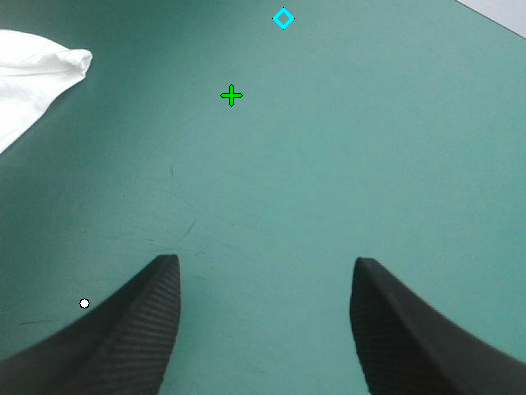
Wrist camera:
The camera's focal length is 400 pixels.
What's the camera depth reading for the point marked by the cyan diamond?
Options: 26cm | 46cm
46cm
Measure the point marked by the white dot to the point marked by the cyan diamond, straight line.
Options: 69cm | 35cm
35cm
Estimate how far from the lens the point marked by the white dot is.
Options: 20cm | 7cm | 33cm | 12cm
33cm
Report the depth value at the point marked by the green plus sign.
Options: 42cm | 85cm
42cm
